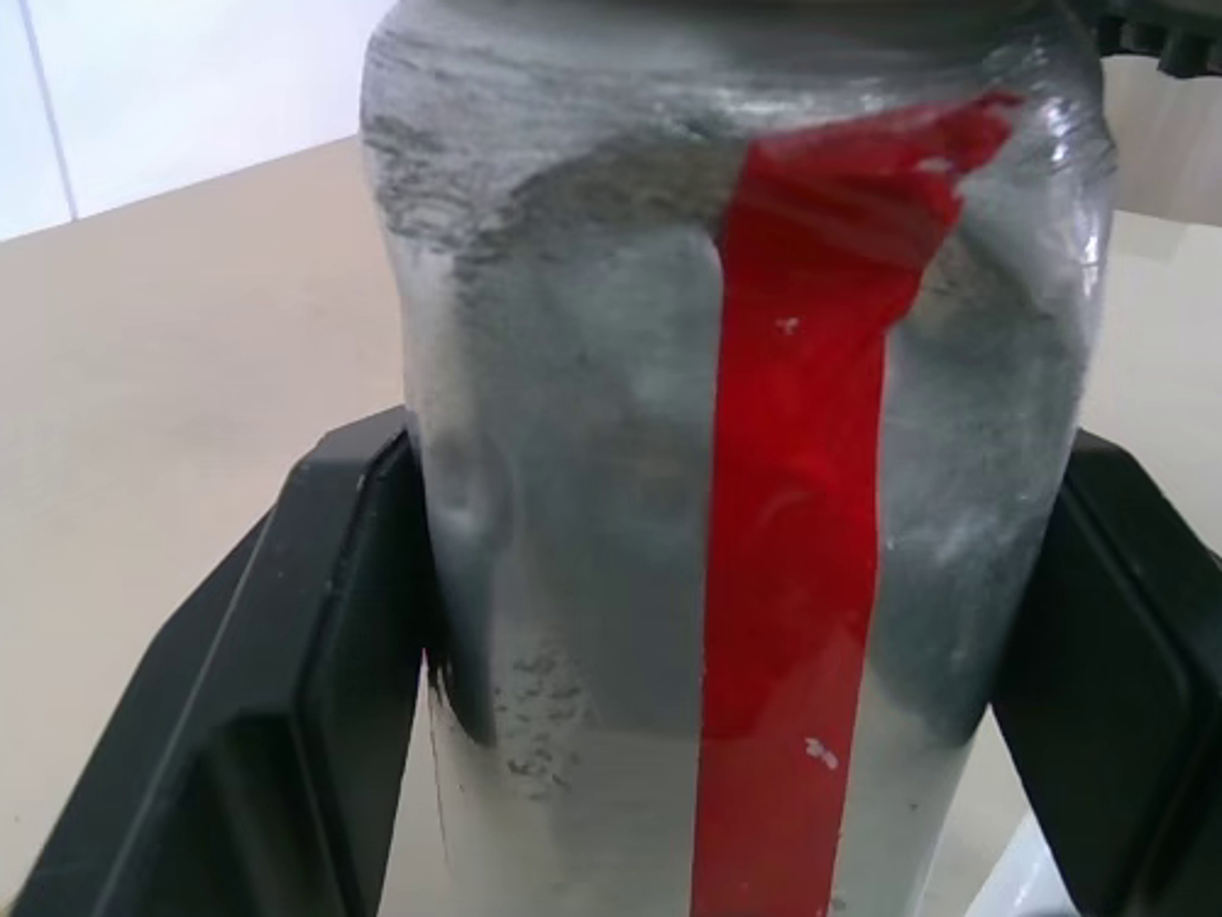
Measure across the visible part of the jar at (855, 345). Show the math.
Actual size ≈ 4.6 cm
Endpoints: (407, 379), (1097, 327)
Apparent size = sqrt((1097 - 407)^2 + (379 - 327)^2) = 692 px
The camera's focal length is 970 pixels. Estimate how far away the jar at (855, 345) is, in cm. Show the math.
Distance = focal length * actual size / apparent size = 970 * 4.6 / 692 = 6.4 cm
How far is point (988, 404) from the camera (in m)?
0.062
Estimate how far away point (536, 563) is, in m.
0.067
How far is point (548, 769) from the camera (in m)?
0.076
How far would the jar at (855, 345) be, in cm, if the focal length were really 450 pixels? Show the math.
Distance = focal length * actual size / apparent size = 450 * 4.6 / 692 = 3.0 cm
